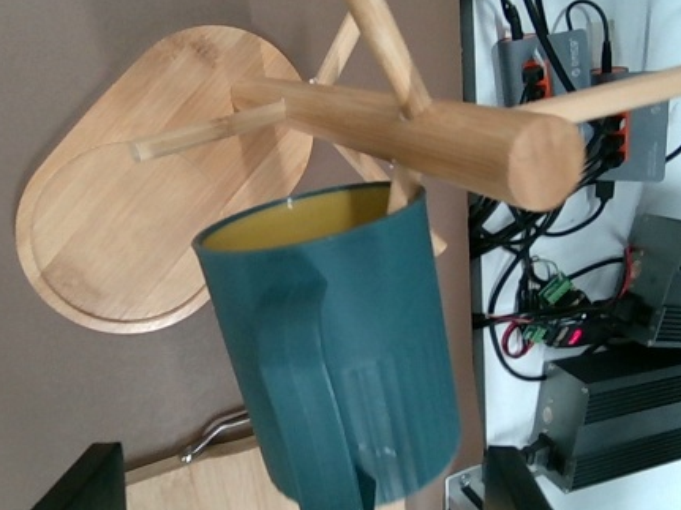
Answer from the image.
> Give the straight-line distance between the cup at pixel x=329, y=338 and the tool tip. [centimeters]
roughly 4.0 cm
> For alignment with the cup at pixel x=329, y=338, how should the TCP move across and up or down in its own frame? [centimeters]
0.6 cm to the right / 3.5 cm up
